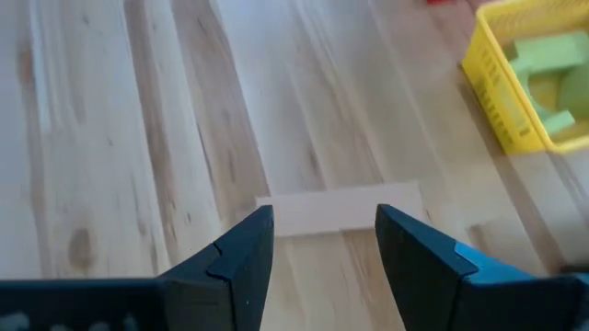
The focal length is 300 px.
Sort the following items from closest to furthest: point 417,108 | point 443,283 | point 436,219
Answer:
point 443,283 < point 436,219 < point 417,108

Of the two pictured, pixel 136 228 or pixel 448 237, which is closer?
pixel 448 237

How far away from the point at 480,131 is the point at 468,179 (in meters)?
0.04

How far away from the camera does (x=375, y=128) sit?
0.25 metres

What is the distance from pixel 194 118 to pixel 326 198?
0.429 ft

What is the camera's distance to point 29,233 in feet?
0.76

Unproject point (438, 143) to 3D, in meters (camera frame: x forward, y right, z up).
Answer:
(0.244, 0.115, 0.019)

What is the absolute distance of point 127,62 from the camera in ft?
0.88

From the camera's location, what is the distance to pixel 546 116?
0.22 metres

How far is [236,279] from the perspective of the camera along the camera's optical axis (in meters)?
0.06

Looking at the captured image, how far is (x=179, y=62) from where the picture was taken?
26.8 cm

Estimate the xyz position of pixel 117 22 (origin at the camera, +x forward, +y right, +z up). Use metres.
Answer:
(0.280, -0.173, 0.137)

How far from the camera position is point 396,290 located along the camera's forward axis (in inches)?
3.45

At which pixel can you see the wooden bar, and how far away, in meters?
[339,209], 0.233 meters

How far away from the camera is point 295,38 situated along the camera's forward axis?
0.27 meters

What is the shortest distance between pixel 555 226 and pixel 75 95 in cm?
41.2

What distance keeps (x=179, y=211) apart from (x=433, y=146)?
0.692ft

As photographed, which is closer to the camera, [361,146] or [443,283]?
[443,283]
